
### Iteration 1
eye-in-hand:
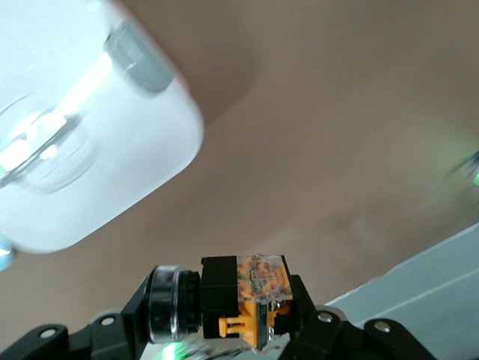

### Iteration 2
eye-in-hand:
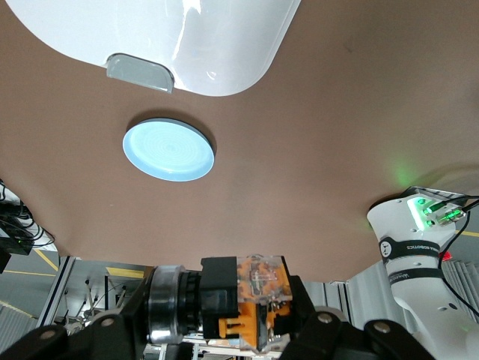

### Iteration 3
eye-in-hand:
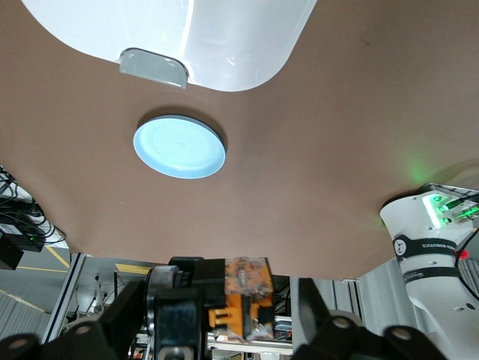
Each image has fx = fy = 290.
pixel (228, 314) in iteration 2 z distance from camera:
120 millimeters
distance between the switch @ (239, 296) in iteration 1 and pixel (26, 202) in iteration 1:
372 millimeters
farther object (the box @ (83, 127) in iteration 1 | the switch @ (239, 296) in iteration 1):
The box
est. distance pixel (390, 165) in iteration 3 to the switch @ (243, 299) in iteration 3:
601 millimeters
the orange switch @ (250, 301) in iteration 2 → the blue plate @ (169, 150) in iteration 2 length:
536 millimeters
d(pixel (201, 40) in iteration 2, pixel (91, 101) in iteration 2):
349 millimeters
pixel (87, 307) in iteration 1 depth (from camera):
769 millimeters
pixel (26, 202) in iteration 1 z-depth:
370 millimeters
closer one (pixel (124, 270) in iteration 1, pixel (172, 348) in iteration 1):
Pixel (124, 270) in iteration 1
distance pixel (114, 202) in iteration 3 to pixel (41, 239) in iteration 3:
407 millimeters
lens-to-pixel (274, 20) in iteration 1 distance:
403 millimeters
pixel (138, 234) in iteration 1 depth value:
622 millimeters
